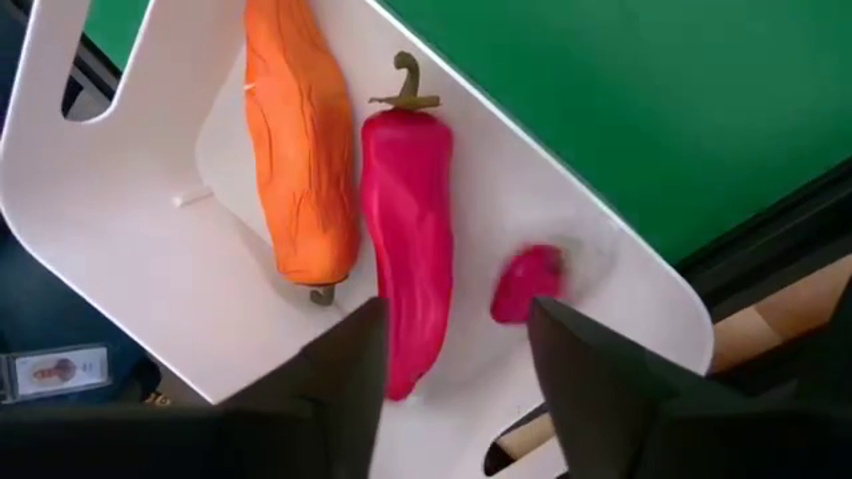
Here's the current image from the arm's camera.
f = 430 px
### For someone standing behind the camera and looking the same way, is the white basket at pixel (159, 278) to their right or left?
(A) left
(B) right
(A)

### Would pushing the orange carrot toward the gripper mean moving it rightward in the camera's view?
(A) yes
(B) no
(A)

